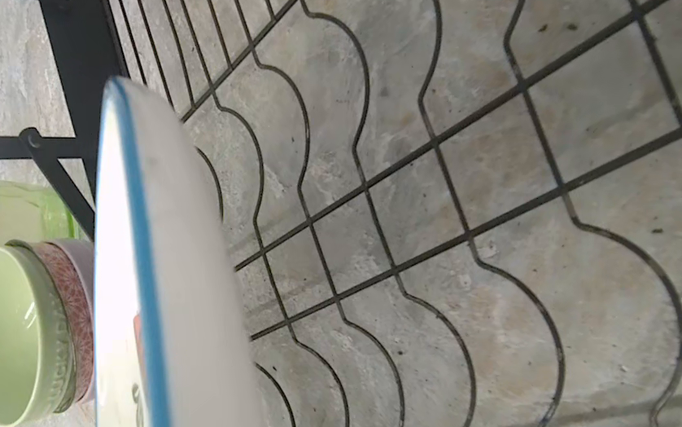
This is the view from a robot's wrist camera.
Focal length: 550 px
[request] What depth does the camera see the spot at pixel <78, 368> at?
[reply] 318 mm
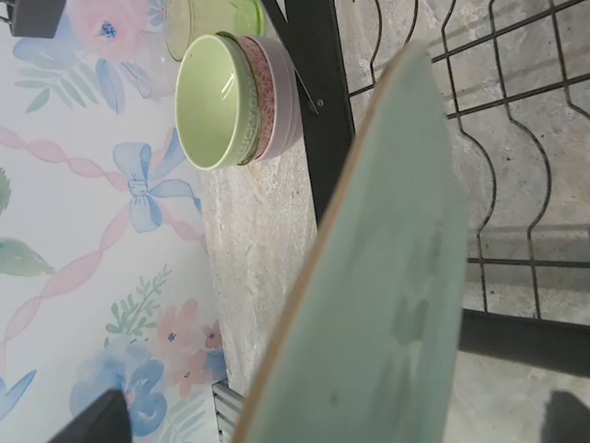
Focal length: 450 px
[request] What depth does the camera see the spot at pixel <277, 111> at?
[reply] 381 mm
